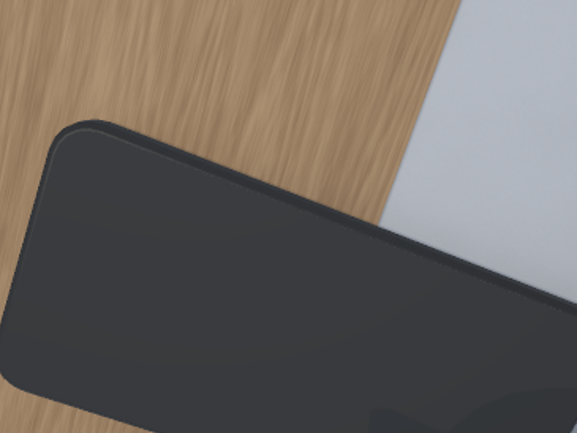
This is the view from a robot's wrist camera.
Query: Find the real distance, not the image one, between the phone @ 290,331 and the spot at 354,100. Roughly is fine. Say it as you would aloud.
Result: Sixty millimetres.
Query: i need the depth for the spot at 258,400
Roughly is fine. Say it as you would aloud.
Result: One hundred seventy-three millimetres.
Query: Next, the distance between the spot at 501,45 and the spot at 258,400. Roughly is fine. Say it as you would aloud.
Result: One hundred eight millimetres.
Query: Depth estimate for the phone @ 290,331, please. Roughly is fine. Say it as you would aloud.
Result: One hundred sixty-eight millimetres.
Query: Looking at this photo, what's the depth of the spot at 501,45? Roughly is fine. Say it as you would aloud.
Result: One hundred sixty millimetres.
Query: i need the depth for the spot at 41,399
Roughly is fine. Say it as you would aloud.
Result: One hundred eighty-three millimetres.
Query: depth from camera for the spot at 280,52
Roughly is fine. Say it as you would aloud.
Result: One hundred sixty-one millimetres.
